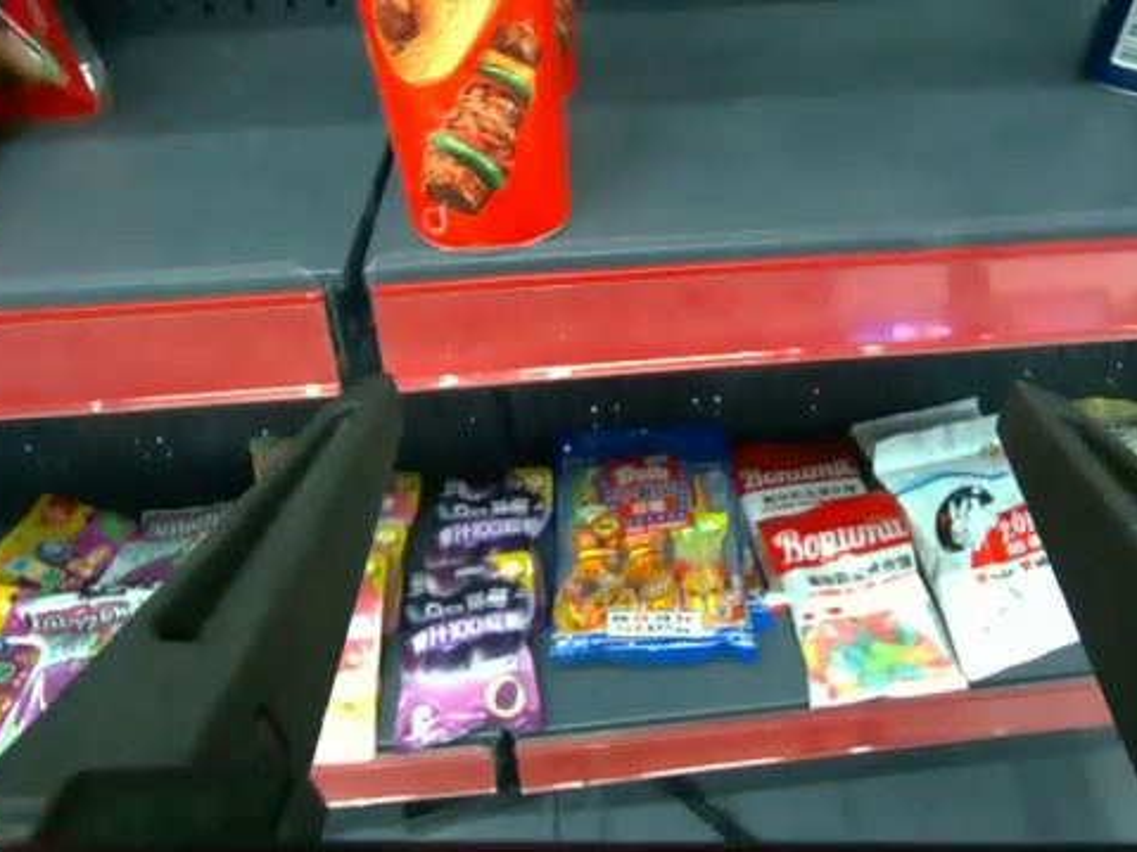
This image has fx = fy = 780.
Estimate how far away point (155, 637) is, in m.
0.079
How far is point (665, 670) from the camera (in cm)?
61.3
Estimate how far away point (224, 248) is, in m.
0.303
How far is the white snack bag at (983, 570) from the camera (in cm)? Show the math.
True size: about 20.8 cm
Opposite edges: (929, 430), (1019, 662)
Size in pixels = sqrt((1019 - 929)^2 + (662 - 430)^2) = 249 px
Depth = focal length * true size / size in pixels = 780 * 20.8 / 249 = 65.2 cm
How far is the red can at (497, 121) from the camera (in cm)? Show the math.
True size: about 6.0 cm
Opposite edges: (390, 125), (566, 120)
Size in pixels = sqrt((566 - 390)^2 + (125 - 120)^2) = 176 px
Depth = focal length * true size / size in pixels = 780 * 6.0 / 176 = 26.6 cm
